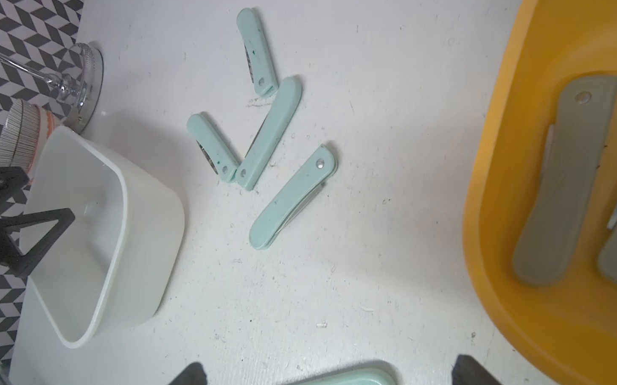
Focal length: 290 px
What's the camera depth reading for pixel (117, 102)? (Unit: centimeters)
=> 40.4 centimetres
What's the camera depth reading for pixel (208, 85)? (Unit: centimeters)
=> 30.5 centimetres
What's the camera depth reading for pixel (452, 172)? (Unit: centimeters)
=> 17.5 centimetres
What's the camera depth reading for pixel (451, 110)? (Unit: centimeters)
=> 18.3 centimetres
